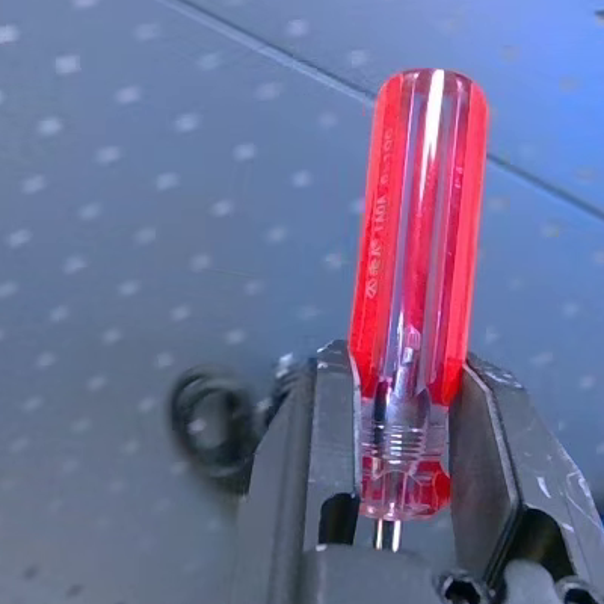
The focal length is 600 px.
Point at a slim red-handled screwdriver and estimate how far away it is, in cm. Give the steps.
Position in the image: (419, 242)
Endpoints: (389, 521), (437, 70)
Apparent size = √((437 − 389)² + (521 − 70)²) = 454 px
Actual size ≈ 9.1 cm
Depth = focal length × actual size ÷ apparent size = 600 × 9.1 ÷ 454 = 12.0 cm
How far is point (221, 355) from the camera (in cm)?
26.2
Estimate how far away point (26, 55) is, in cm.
22.3
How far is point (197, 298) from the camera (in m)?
0.253
